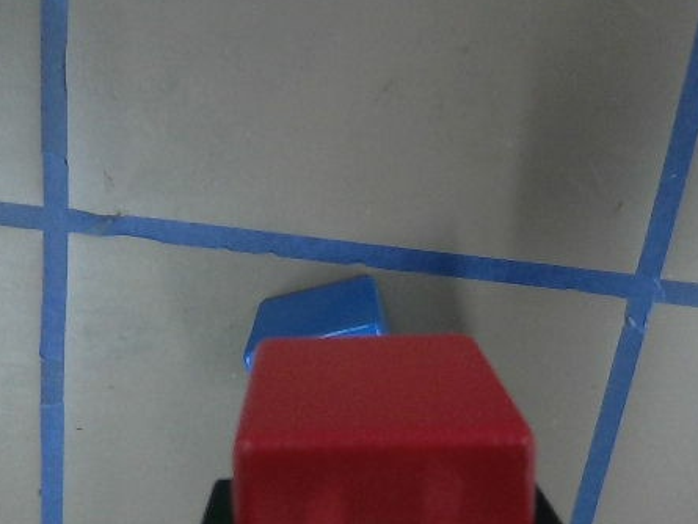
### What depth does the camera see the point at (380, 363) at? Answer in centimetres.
It's about 14.7 centimetres away.

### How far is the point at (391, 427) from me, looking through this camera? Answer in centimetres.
Roughly 12.0 centimetres.

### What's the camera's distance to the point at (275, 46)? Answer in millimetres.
Roughly 265 millimetres.

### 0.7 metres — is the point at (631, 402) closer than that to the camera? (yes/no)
yes

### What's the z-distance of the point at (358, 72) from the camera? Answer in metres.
Depth: 0.269 metres.

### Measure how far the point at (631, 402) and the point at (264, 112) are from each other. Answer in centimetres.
Best guess: 19.4 centimetres.

